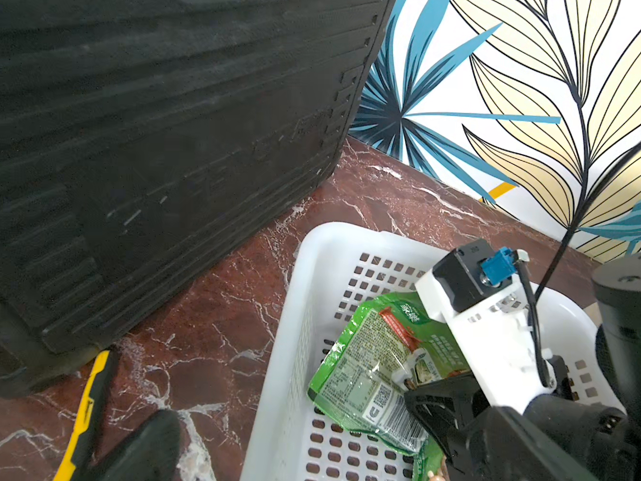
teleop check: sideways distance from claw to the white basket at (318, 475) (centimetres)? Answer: Left: 1.0 cm.
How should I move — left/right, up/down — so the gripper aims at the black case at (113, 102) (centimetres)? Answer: Left: 9.2 cm, then up: 7.5 cm.
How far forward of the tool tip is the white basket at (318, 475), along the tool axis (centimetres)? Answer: Approximately 7.7 cm.
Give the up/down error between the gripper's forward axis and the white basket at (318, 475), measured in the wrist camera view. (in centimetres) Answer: Down: 16.7 cm.
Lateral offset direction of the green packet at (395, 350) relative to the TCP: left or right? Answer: Right.
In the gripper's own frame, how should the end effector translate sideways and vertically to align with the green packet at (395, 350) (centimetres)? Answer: Right: 5.5 cm, then down: 11.9 cm.
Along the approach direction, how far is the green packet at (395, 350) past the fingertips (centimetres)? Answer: Approximately 14.6 cm.
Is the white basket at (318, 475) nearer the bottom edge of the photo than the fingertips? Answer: Yes.
